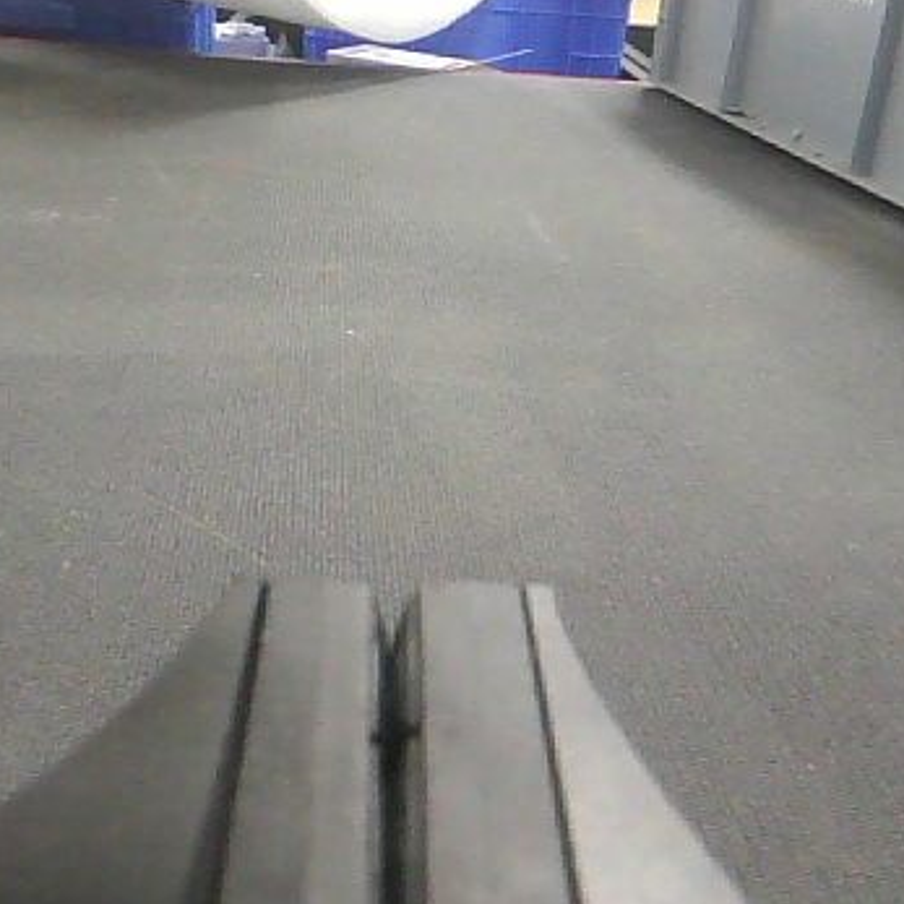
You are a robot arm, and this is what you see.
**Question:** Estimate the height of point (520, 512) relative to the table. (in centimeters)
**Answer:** 0.0 cm

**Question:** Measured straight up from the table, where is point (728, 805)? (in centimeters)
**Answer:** 0.0 cm

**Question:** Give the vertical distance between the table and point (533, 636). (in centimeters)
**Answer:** 15.5 cm

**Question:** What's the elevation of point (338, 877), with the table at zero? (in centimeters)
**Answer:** 15.6 cm

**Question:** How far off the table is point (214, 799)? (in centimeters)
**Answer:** 15.7 cm

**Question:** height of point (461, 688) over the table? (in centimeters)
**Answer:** 15.5 cm

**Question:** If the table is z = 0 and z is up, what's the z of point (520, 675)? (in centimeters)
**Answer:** 15.5 cm

